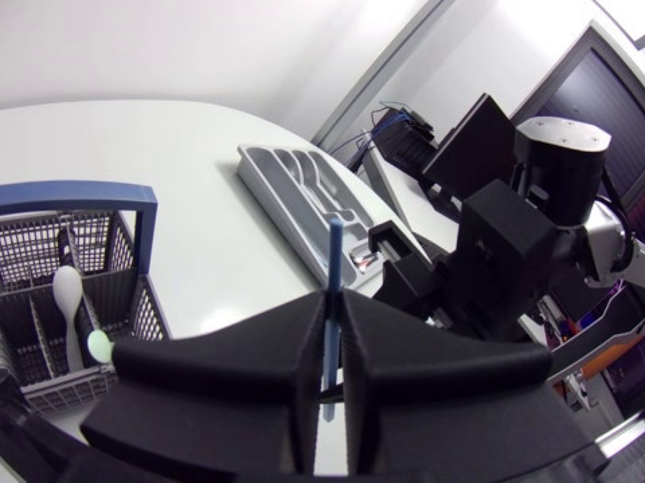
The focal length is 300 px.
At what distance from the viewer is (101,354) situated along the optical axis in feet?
0.52

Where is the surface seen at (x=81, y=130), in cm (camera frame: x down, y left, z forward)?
(-19.0, 44.3, 39.8)

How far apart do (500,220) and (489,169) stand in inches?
53.56

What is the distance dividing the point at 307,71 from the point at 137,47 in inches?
24.93

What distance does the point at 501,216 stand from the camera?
12.0 cm

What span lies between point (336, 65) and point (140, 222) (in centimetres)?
109.5

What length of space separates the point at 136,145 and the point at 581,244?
0.65m

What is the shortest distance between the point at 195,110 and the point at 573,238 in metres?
0.79

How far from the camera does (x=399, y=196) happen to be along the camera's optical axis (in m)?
1.15

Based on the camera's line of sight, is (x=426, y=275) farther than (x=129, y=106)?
No

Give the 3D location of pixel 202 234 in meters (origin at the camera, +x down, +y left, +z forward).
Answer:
(-0.010, 0.190, 0.455)

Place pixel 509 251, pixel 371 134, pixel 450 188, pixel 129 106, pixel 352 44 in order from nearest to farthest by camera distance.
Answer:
pixel 509 251 < pixel 129 106 < pixel 352 44 < pixel 450 188 < pixel 371 134

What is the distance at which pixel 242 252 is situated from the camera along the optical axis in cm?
48.4

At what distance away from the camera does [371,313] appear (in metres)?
0.08

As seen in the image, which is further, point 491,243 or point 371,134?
point 371,134

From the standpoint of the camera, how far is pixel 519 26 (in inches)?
55.75

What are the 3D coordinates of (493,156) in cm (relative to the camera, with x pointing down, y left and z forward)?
(-37.9, -78.2, 119.3)

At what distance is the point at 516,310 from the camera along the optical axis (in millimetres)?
142

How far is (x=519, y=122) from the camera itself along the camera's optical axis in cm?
172.5

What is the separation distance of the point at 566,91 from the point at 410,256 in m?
2.88

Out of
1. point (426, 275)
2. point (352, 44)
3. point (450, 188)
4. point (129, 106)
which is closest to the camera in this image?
point (426, 275)

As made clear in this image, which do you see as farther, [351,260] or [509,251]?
[351,260]

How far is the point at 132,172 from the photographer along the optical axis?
0.43m
